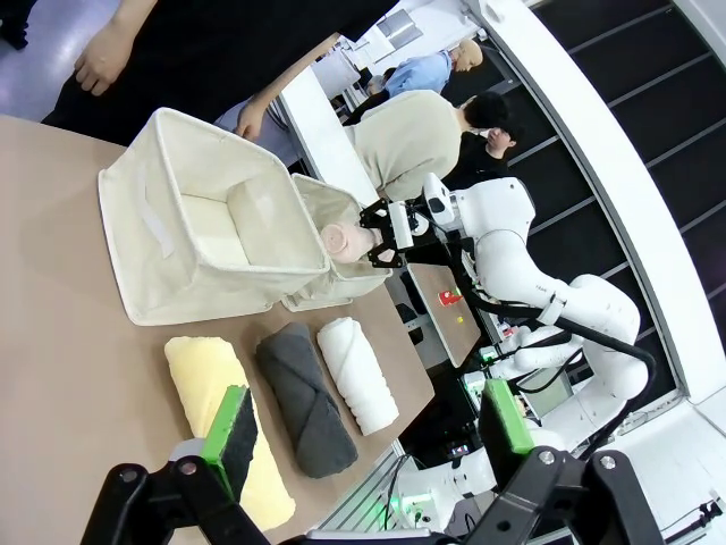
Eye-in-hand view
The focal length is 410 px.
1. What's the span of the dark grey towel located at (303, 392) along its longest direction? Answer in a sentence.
Lengthwise, the dark grey towel located at (303, 392) comes in at around 20.6 centimetres.
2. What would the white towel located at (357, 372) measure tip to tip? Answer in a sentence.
At full length, the white towel located at (357, 372) measures close to 21.0 centimetres.
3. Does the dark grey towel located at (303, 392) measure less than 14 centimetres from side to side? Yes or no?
yes
